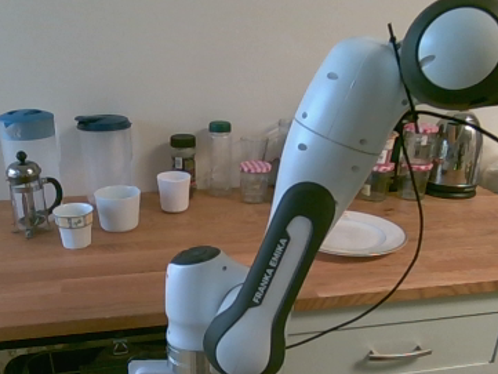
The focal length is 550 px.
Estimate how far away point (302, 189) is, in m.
0.61
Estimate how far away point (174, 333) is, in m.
0.77
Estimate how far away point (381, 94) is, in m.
0.59
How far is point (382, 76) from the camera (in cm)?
58.6
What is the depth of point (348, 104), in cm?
59.5
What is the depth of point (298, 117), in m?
0.64
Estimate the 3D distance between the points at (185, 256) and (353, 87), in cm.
30.7
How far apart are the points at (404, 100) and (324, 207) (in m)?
0.14
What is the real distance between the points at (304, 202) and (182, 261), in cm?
20.3
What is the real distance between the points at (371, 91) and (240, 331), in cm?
30.1
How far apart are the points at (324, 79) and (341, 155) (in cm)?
8.5
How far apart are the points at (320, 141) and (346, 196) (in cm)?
7.0
